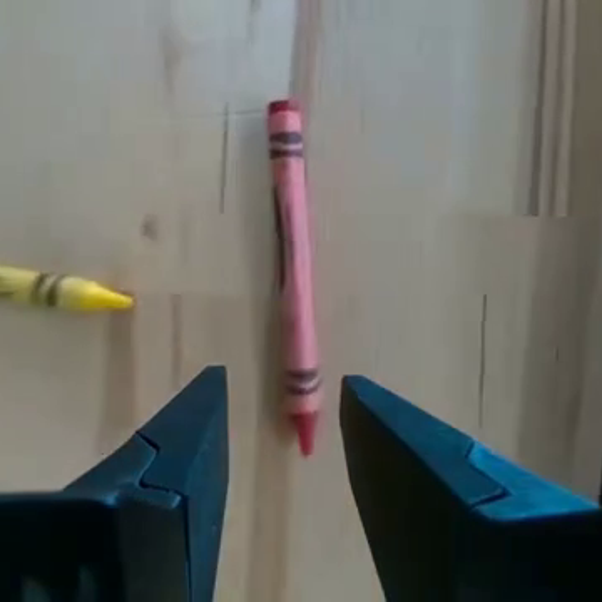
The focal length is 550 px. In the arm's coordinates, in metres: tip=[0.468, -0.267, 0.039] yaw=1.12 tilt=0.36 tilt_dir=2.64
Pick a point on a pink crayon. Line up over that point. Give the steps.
Pink crayon: at (301, 378)
Spot straight below the gripper: (281, 369)
Error right in the picture ≈ 0.005 m
Error up in the picture ≈ -0.002 m
Picture right, in the arm's axes = (cos(yaw), sin(yaw)) = (cos(1.12), sin(1.12)) = (0.436, 0.900)
Picture up, in the arm's axes = (-sin(yaw), cos(yaw)) = (-0.900, 0.436)
Move = error right × picture right + error up × picture up = 0.005 × (0.436, 0.900) + (-0.002) × (-0.900, 0.436) = (0.004, 0.004) m
Goal = tip + move = (0.468, -0.267) + (0.004, 0.004) = (0.472, -0.263) m
Distance to move = √(0.004² + 0.004²) = 0.006 m
Already lined up (within 0.02 m)? 0.006 < 0.02, so yes
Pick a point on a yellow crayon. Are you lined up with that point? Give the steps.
Yellow crayon: at (30, 286)
Spot straight below the gripper: (281, 369)
Error right in the picture ≈ -0.069 m
Error up in the picture ≈ 0.023 m
Picture right, in the arm's axes = (cos(yaw), sin(yaw)) = (cos(1.12), sin(1.12)) = (0.436, 0.900)
Picture up, in the arm's axes = (-sin(yaw), cos(yaw)) = (-0.900, 0.436)
Move = error right × picture right + error up × picture up = -0.069 × (0.436, 0.900) + 0.023 × (-0.900, 0.436) = (-0.051, -0.052) m
Goal = tip + move = (0.468, -0.267) + (-0.051, -0.052) = (0.417, -0.319) m
Distance to move = √((-0.051)² + (-0.052)²) = 0.073 m
Lined up (within 0.02 m)? 0.073 ≥ 0.02, so no
